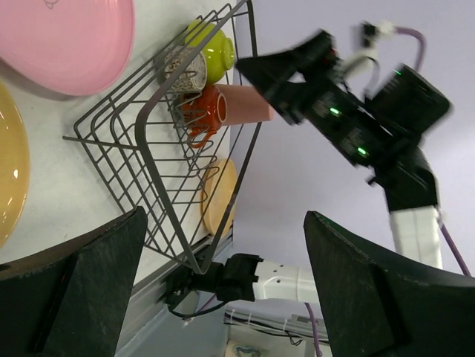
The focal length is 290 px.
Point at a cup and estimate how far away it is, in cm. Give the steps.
Position in the image: (205, 109)
Edge pixels: (185, 122), (227, 110)
Apparent span = √((227 - 185)² + (122 - 110)²) = 44 px
Physical span ≈ 7.8 cm
Depth = focal length × physical span / apparent span = 290 × 7.8 / 44 = 51.4 cm
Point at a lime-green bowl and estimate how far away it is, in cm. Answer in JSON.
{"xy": [218, 51], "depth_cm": 47.8}
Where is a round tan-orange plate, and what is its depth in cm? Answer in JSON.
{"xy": [13, 141], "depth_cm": 24.4}
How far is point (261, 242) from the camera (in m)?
0.874
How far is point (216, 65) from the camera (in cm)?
48.7
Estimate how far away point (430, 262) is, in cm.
39.5
